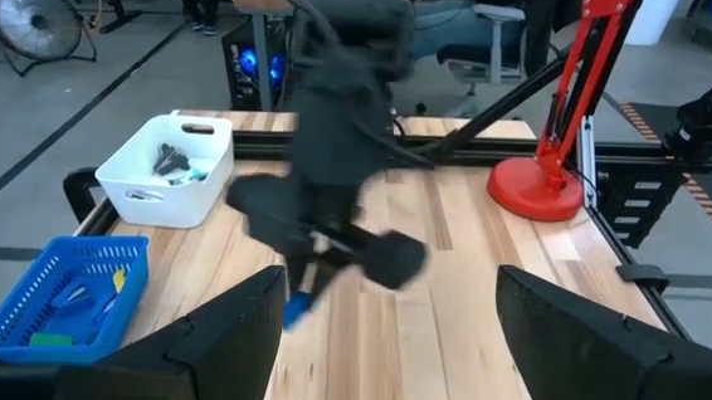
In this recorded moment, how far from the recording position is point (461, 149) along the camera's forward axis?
2.472 ft

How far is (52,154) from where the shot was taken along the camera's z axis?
2.222m

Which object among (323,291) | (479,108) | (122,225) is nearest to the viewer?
(323,291)

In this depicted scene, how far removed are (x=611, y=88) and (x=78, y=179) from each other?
361.9cm

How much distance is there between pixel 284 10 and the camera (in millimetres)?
1732

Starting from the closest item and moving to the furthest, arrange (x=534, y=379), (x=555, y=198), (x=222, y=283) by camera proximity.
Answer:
(x=534, y=379)
(x=222, y=283)
(x=555, y=198)

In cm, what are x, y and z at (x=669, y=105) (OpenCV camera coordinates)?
(229.5, -69.4, 296.7)

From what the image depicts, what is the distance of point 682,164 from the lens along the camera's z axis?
0.733 meters

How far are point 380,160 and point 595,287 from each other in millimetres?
425

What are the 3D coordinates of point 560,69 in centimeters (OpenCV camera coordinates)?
(31.0, -19.7, 61.9)

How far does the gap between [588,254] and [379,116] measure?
0.471 metres

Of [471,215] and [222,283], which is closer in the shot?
[222,283]

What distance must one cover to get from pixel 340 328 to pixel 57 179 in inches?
86.43

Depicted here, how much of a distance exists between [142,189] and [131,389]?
55.9cm

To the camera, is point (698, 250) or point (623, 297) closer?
point (623, 297)

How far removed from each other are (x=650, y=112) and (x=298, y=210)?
340.0 centimetres

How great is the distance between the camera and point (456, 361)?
0.432 m

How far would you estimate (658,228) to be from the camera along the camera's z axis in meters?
1.910

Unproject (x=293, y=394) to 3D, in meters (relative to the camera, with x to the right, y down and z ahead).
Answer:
(-0.062, 0.193, 0.397)

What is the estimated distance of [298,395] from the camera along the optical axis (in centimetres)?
39.6

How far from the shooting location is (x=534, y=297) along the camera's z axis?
0.086 meters

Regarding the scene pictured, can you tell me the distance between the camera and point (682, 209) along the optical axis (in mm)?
2033

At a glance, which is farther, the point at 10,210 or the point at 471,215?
the point at 10,210
